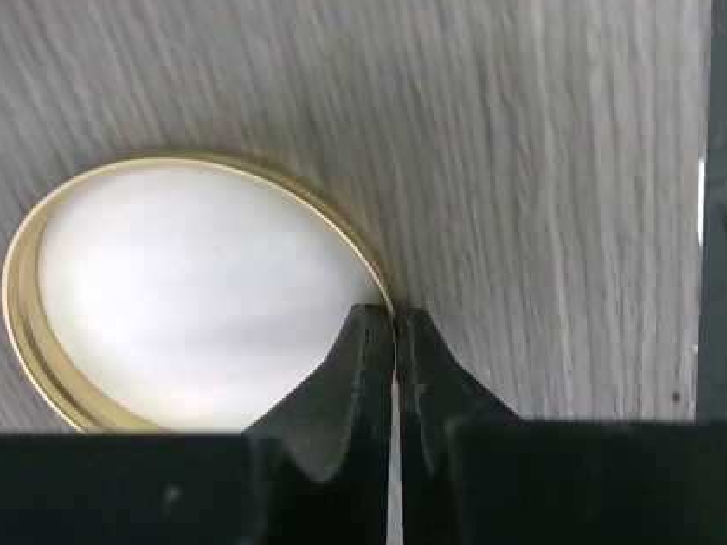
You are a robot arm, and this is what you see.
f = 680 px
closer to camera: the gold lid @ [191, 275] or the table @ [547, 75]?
The closer one is the table.

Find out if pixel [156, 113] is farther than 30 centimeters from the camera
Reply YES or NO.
NO.

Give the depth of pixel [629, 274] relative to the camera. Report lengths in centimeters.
Pixel [629, 274] sits about 13.8 centimeters away.

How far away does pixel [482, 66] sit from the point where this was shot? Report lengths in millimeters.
The depth is 119 millimeters.

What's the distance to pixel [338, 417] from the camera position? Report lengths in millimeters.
Its depth is about 86 millimeters.

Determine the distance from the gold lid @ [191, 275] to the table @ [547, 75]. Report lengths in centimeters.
Looks like 8.6 centimeters.

